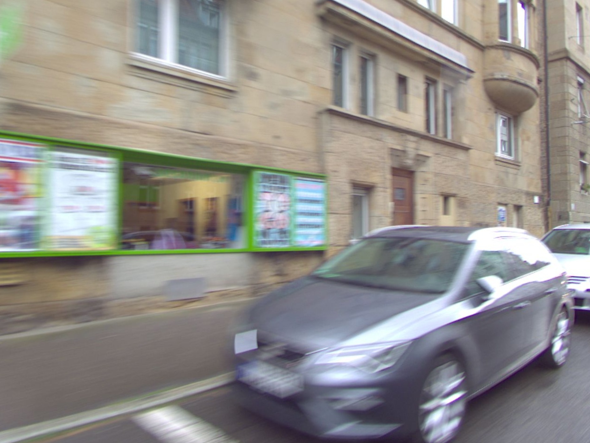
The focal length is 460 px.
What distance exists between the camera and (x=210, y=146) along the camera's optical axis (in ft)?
24.0

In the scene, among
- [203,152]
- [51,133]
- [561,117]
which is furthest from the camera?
[561,117]

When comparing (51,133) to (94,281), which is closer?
(51,133)

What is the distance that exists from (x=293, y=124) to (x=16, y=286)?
17.6ft

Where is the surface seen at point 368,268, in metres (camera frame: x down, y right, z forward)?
(0.51, 0.81, 5.27)

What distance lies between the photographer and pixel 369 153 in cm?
1002

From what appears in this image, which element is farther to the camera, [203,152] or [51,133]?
[203,152]

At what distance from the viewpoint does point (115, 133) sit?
6.20 metres

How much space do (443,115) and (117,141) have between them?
30.4 ft

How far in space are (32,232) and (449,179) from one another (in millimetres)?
10125

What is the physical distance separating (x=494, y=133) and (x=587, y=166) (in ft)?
32.0

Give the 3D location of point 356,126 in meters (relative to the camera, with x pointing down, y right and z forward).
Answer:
(-1.90, 1.26, 9.73)

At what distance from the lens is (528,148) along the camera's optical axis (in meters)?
16.6

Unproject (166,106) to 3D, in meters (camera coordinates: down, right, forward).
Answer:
(-1.67, -1.95, 6.85)

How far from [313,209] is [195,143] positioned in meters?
2.71

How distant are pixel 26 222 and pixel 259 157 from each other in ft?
12.9

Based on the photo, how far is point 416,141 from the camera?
11.3 m

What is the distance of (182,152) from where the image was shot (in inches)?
274

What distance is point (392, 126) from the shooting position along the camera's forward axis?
1069 centimetres

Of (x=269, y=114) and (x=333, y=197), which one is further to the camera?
(x=333, y=197)

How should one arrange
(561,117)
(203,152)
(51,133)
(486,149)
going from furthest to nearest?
(561,117) > (486,149) > (203,152) > (51,133)

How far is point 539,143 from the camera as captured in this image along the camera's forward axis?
17441 mm

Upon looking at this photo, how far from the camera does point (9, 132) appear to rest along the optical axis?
16.9 ft
